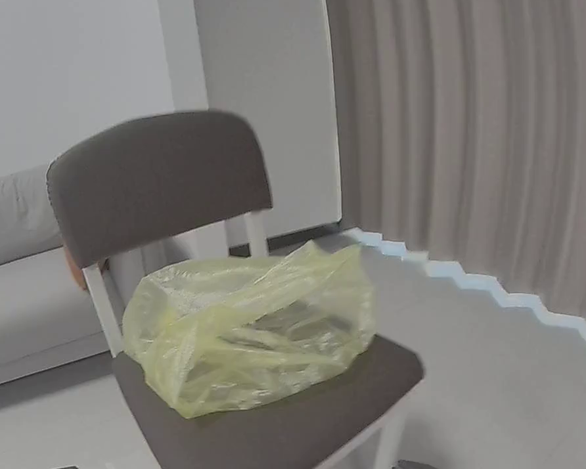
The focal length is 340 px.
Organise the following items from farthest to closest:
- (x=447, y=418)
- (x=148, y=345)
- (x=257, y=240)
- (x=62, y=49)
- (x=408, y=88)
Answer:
(x=408, y=88) → (x=62, y=49) → (x=447, y=418) → (x=257, y=240) → (x=148, y=345)

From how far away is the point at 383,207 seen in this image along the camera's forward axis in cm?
206.2

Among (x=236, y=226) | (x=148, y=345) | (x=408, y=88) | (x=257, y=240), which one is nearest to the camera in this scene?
(x=148, y=345)

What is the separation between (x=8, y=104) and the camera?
4.065ft

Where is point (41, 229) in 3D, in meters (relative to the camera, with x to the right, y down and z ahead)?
(-1.020, -0.061, 1.175)

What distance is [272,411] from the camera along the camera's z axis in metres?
0.377

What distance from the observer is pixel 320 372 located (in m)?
0.410

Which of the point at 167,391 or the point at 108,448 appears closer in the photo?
the point at 167,391

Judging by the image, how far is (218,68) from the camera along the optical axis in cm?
176.5

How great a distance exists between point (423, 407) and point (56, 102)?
6.337ft

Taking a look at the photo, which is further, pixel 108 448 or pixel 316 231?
pixel 316 231

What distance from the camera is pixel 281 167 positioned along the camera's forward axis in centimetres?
209.9

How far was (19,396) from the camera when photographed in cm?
90.4

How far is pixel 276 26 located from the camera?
1.899 m

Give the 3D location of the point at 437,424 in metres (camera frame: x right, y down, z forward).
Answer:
(0.419, 0.501, 0.831)

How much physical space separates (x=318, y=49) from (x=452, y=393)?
2006mm

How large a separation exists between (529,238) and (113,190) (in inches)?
61.97

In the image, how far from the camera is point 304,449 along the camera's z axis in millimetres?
323

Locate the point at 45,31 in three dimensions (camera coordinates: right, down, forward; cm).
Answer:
(-108.6, -102.6, 125.7)

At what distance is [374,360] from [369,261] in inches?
61.09

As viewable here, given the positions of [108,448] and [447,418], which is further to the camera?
[447,418]

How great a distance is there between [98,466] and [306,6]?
248.5cm

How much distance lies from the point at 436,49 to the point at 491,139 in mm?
485
